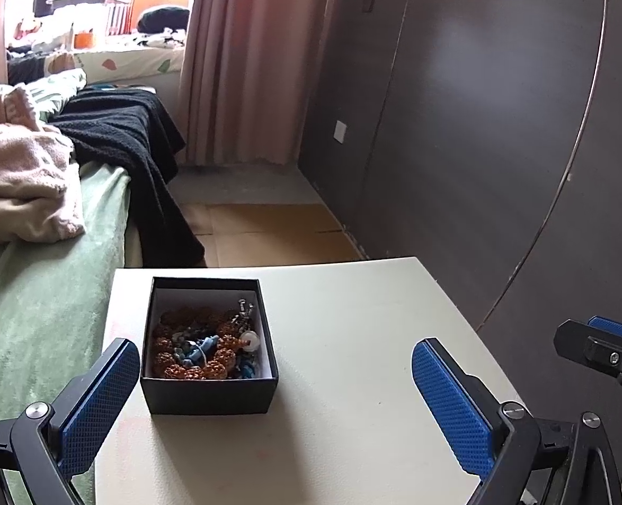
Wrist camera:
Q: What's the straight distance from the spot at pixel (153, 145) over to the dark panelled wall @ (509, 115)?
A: 108.9 cm
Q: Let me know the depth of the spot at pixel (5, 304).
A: 24.9 cm
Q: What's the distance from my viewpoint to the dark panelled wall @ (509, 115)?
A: 63.3 cm
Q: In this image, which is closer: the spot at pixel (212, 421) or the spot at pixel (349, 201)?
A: the spot at pixel (212, 421)
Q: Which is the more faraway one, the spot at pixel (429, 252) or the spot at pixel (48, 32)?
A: the spot at pixel (48, 32)
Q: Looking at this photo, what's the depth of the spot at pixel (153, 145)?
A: 98.6 cm
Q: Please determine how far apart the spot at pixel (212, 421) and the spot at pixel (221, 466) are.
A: 4.2 cm
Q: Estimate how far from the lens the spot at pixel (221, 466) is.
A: 20.8 cm
